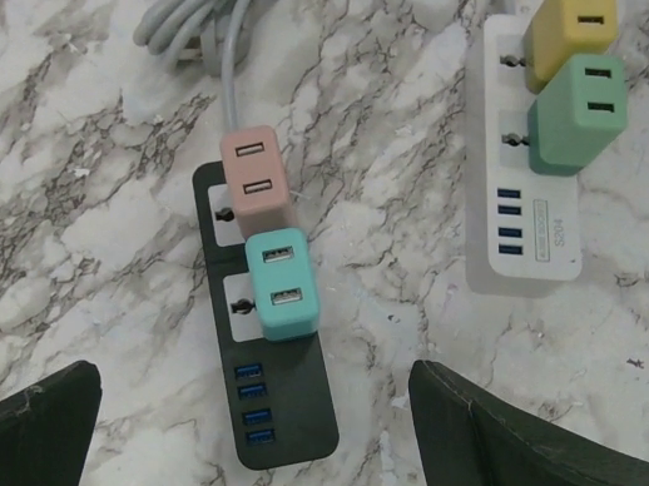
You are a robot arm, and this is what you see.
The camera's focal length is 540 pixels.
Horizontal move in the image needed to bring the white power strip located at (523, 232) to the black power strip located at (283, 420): left.
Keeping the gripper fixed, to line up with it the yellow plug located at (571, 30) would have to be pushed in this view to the left.
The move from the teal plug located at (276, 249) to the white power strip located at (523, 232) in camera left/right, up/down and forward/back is 12.6 centimeters to the right, 1.5 centimeters up and 5.4 centimeters forward.
